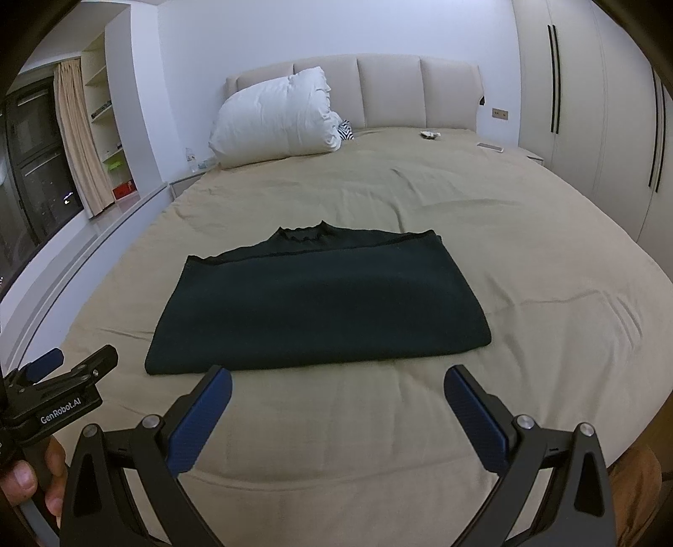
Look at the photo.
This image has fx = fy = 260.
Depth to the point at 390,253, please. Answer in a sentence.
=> The depth is 0.395 meters.
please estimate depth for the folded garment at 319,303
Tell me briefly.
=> 0.333 meters from the camera.
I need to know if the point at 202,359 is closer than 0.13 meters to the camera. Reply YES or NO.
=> NO
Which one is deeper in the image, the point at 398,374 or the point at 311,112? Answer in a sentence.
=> The point at 311,112, it's more distant.
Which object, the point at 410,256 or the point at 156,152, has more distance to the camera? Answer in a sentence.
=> The point at 156,152 lies farther out.
